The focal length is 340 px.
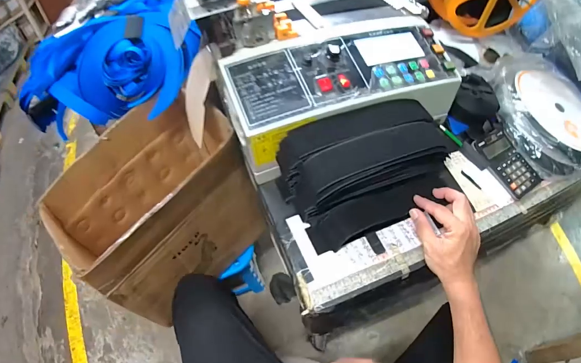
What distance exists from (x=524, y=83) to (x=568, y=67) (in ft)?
0.552

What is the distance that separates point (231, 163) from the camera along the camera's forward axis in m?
0.680

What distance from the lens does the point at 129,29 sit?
2.180ft

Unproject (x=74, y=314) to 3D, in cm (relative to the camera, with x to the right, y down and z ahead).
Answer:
(-93.9, 51.9, 115.5)

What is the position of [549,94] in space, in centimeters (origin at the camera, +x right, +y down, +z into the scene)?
(58.9, -23.6, 60.5)

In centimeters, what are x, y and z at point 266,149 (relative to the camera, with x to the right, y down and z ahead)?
(-3.6, -4.9, 52.1)

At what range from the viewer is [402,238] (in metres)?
0.508

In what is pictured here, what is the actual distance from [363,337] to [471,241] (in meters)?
0.738

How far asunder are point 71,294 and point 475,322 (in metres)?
1.488

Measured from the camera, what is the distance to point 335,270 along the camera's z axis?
19.11 inches

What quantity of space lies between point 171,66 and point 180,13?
0.215 metres

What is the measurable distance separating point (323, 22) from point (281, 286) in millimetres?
500

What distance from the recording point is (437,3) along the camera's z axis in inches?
27.08

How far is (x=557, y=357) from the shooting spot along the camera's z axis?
35.45 inches

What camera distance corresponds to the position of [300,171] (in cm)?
49.9

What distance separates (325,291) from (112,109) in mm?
624

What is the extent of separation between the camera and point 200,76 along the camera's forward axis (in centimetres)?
61.8

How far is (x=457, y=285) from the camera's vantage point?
1.418 feet
